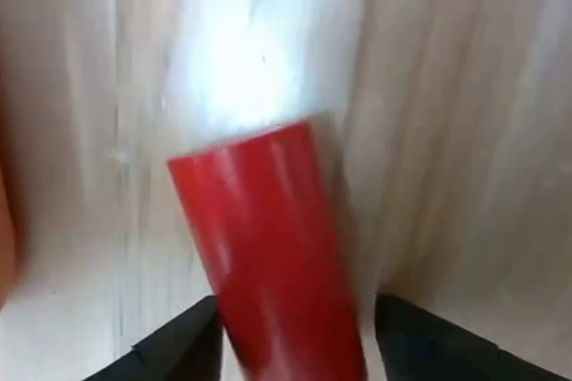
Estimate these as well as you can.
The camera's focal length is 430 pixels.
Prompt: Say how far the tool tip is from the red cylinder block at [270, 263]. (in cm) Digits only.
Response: 3.0

